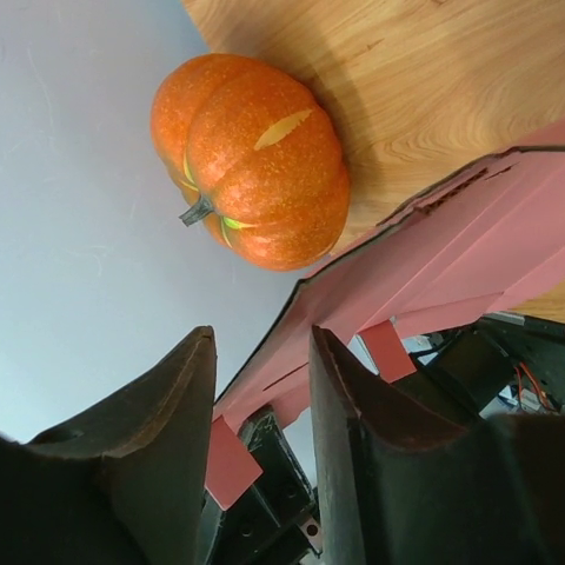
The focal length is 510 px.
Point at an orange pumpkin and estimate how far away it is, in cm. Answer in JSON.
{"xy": [240, 128], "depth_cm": 40.6}
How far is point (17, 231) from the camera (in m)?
0.594
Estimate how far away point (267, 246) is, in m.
0.462
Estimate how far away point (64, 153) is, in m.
0.601
